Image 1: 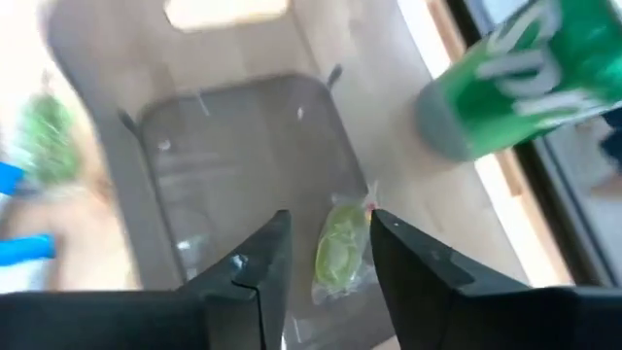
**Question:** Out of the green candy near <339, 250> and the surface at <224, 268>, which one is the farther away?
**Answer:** green candy near <339, 250>

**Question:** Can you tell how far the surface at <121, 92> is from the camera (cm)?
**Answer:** 17.9

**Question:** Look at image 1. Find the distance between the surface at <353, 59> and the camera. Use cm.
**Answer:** 22.8

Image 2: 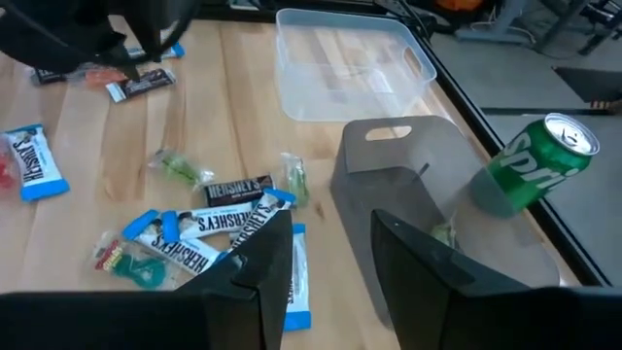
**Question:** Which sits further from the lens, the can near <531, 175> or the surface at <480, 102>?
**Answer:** surface at <480, 102>

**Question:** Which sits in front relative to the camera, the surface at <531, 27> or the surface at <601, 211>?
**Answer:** surface at <601, 211>

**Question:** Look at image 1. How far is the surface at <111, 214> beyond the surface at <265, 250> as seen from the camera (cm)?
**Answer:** 8.9

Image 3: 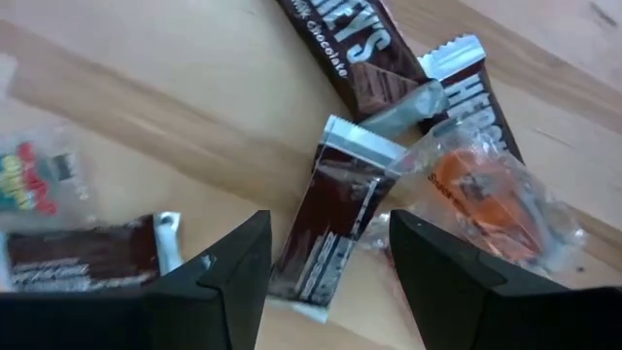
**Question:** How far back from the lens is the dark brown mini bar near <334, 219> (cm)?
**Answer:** 11.1

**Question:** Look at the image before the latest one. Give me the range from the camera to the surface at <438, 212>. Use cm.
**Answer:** 36.6

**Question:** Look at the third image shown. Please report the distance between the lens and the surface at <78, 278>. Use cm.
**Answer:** 12.0

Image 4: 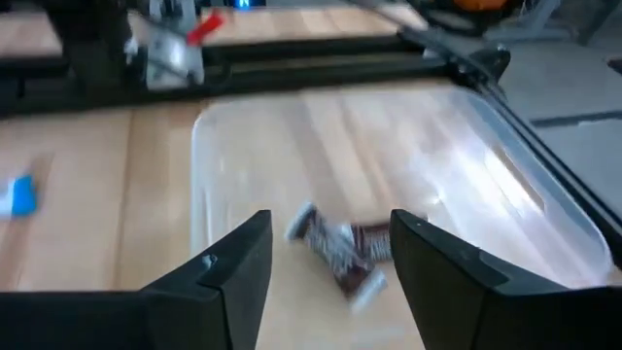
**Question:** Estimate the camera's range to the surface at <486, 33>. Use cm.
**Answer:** 224.7

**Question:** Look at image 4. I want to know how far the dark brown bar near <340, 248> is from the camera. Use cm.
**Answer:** 20.5

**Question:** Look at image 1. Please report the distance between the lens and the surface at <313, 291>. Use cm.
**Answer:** 17.3

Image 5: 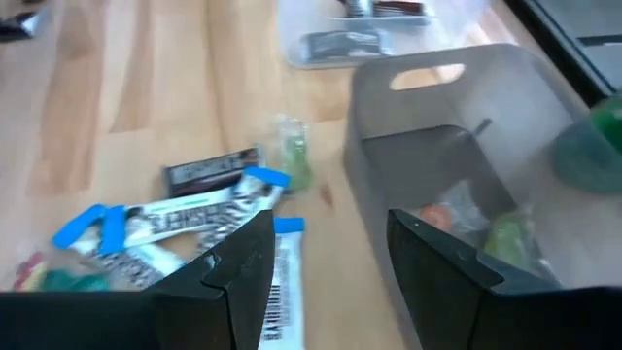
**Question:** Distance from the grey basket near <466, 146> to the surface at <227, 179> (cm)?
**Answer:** 20.1

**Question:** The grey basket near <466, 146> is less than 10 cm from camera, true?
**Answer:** no

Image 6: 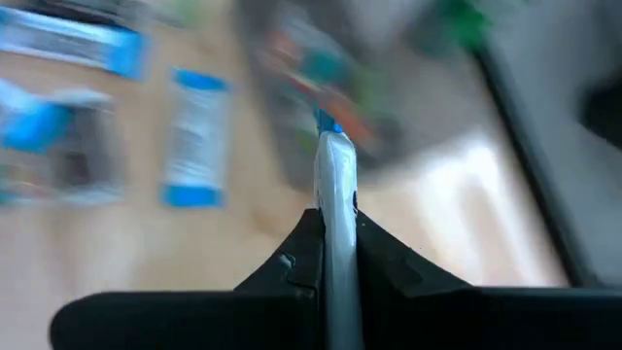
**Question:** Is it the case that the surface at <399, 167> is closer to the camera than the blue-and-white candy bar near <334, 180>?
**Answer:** no

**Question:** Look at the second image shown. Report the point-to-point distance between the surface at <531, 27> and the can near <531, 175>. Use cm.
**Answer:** 331.3

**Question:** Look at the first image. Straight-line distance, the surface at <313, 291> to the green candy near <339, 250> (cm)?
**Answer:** 2.7

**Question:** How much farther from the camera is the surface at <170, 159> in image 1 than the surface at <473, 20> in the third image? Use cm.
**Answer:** 6.6

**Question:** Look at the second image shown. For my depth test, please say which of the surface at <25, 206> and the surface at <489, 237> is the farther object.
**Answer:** surface at <489, 237>

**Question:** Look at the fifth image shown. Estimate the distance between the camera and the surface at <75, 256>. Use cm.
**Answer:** 20.3

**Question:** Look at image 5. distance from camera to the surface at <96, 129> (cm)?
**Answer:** 25.4

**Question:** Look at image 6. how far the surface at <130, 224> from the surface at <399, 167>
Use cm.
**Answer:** 21.4

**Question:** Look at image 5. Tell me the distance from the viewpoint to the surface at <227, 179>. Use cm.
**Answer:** 23.2

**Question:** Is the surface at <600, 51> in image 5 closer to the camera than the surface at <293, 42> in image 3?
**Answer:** no

